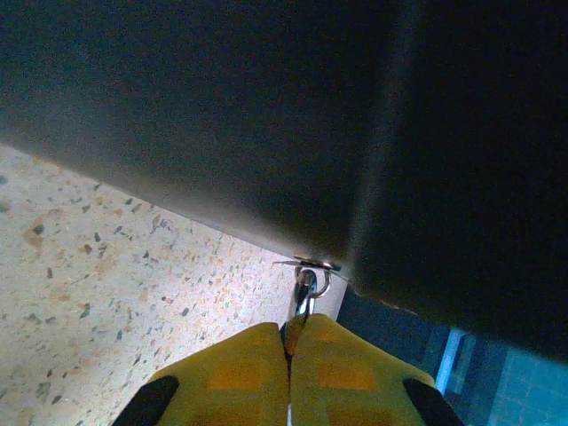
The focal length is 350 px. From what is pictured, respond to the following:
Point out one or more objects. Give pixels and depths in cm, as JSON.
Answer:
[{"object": "padlock", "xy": [306, 293], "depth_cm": 8.3}]

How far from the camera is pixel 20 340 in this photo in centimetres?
6.7

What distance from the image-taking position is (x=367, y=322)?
67.3 centimetres

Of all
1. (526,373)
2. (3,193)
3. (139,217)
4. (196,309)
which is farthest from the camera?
(526,373)

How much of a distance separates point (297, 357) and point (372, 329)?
654 millimetres

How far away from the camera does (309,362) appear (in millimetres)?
68

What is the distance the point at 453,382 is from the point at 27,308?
2.330ft

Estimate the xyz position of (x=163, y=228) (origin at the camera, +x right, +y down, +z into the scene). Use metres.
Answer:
(-0.034, 0.005, 0.099)

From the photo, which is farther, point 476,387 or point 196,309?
point 476,387

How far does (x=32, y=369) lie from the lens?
72mm

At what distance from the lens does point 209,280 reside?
0.436 ft

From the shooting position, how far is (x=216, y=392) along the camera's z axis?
0.058 metres

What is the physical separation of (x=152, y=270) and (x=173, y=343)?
0.123ft

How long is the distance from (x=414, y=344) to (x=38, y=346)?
0.682 meters

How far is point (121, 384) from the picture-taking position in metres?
0.101

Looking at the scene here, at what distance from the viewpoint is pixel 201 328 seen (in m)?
0.139

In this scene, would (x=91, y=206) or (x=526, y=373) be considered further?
(x=526, y=373)

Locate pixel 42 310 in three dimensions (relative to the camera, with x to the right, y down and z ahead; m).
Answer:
(-0.049, 0.020, 0.070)
